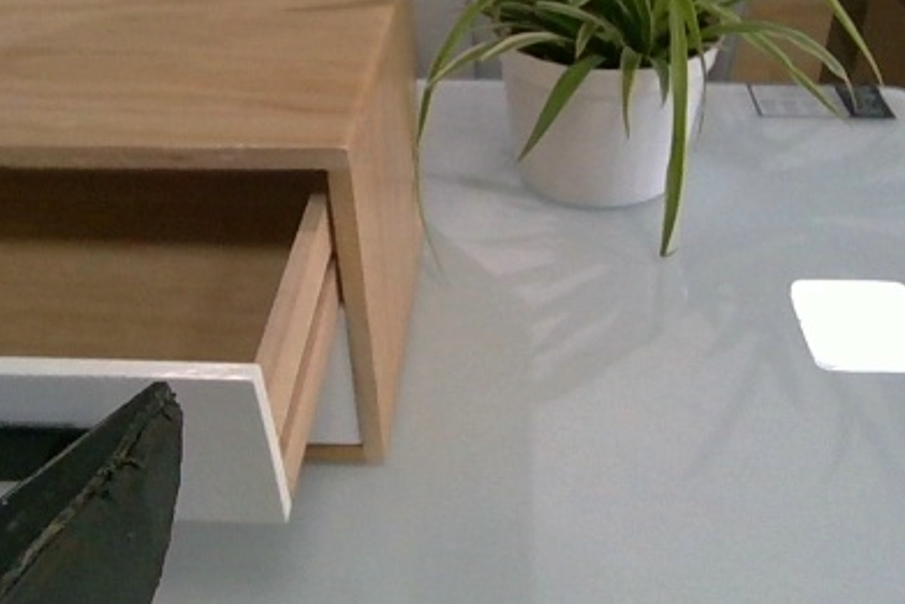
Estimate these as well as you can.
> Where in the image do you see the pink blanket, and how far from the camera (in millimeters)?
I'd need a view that shows the pink blanket, and this one doesn't.
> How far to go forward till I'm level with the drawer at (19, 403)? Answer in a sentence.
I'd say 169 millimeters.
